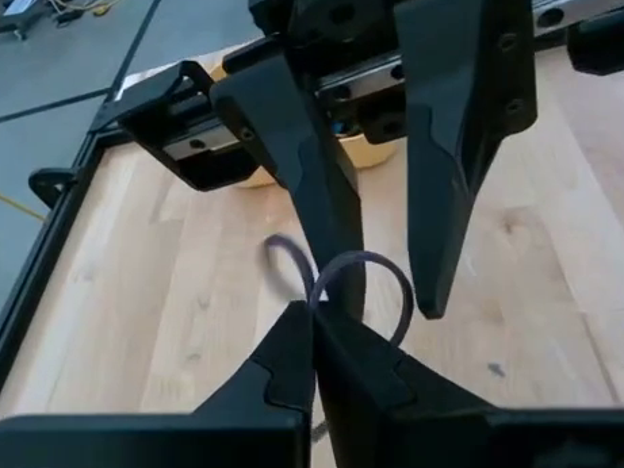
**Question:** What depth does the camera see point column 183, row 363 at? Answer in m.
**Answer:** 0.356m.

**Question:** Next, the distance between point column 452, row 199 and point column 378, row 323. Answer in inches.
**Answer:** ~9.5in

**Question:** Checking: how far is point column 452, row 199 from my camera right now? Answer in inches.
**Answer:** Estimated at 4.3in.

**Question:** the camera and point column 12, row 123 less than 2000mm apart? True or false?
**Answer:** false

